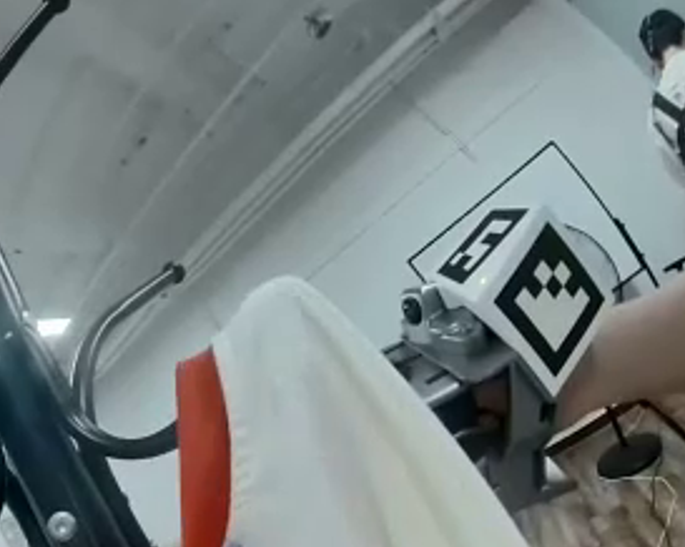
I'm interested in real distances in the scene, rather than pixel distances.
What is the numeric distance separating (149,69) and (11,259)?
6.024 feet

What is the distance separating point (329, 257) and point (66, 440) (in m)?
3.122

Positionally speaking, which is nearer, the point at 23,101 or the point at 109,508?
the point at 109,508

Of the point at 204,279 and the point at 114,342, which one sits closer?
the point at 114,342

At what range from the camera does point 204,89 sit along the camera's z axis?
3.055m

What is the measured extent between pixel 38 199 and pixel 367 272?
2.571 meters

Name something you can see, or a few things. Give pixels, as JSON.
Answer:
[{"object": "red band", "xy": [199, 530]}]

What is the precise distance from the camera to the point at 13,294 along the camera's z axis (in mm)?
151

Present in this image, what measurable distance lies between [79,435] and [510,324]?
20.7cm

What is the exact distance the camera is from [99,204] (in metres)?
2.906

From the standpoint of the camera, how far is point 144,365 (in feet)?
11.579

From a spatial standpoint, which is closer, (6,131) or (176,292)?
(6,131)

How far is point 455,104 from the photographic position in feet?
10.523

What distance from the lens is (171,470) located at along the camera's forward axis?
3230 mm

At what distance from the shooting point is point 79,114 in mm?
2280

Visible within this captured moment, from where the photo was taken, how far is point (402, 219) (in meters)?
3.151

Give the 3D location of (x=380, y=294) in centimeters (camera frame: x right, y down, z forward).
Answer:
(28.4, 15.7, 309.2)

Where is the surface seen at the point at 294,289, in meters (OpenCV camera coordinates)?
(-0.018, 0.006, 0.149)
